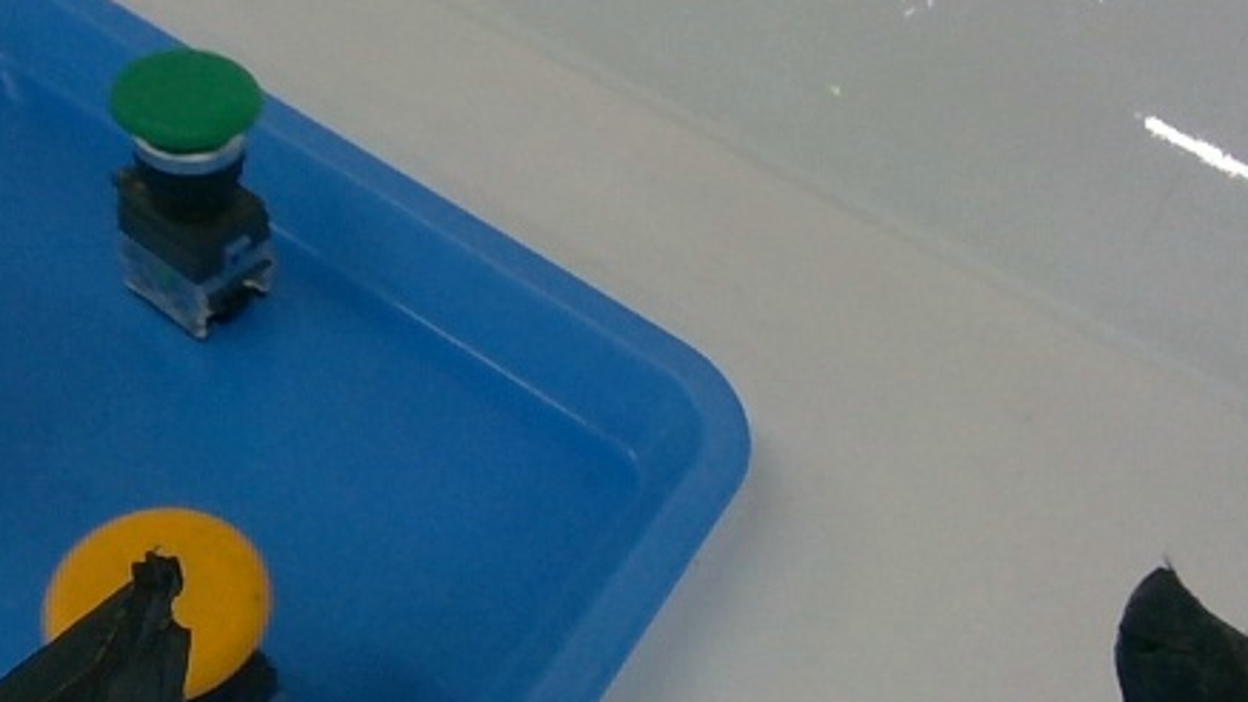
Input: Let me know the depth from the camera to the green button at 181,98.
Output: ~28.4 cm.
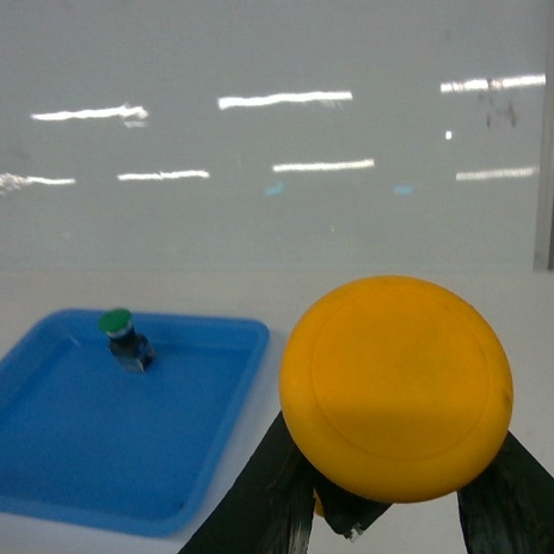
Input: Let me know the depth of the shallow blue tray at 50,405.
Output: ~54.9 cm.
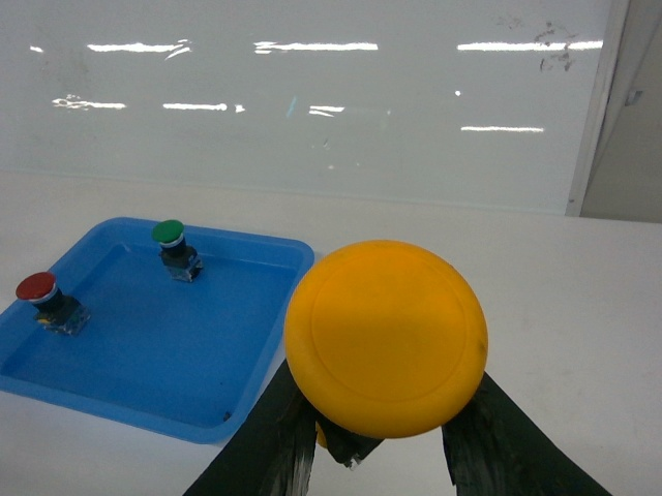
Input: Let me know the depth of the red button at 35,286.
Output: ~43.0 cm.
